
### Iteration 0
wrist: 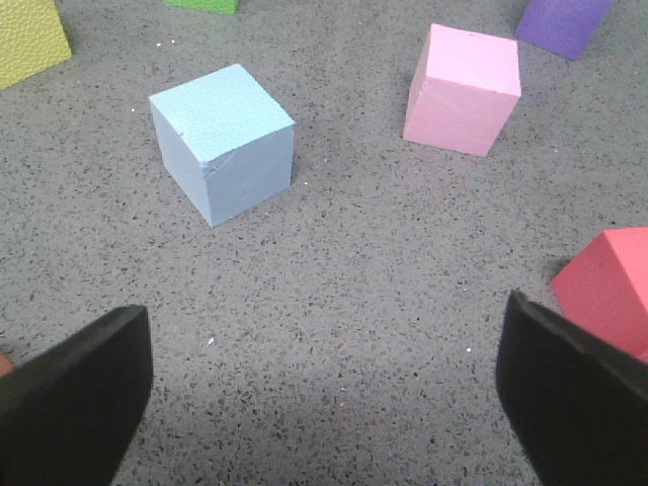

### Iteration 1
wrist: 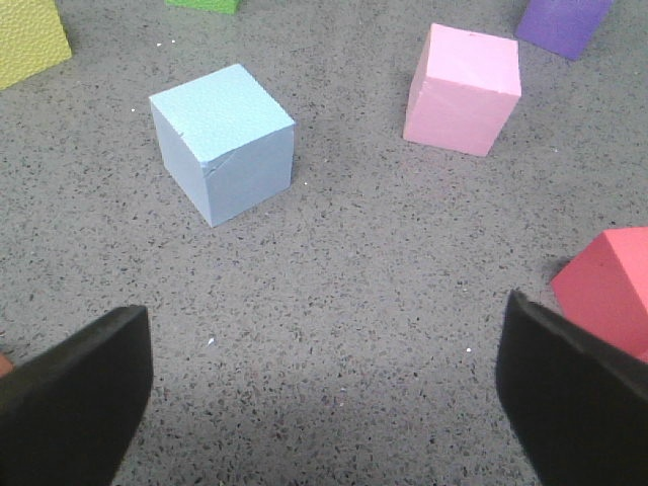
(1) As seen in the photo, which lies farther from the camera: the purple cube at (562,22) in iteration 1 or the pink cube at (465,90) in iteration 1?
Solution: The purple cube, by depth.
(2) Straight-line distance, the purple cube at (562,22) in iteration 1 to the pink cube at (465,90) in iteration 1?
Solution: I get 7.0 in.
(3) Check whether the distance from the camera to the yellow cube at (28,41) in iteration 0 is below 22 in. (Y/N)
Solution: Y
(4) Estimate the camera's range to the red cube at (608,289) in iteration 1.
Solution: 10.3 in.
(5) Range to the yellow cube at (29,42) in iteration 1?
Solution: Depth: 13.6 in.
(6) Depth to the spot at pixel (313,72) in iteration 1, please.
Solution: The spot at pixel (313,72) in iteration 1 sits about 15.8 in away.
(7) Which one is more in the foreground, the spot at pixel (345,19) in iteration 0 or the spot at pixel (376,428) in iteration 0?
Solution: The closer one is the spot at pixel (376,428) in iteration 0.
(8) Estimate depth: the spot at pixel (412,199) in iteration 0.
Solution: Maybe 13.3 in.
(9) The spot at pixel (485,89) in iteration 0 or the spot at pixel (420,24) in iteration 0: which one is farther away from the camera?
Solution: The spot at pixel (420,24) in iteration 0, it's more distant.
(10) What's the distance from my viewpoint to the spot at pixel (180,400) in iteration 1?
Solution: I'd estimate 9.7 in.
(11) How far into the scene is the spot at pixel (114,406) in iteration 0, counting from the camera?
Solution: Approximately 3.4 in.
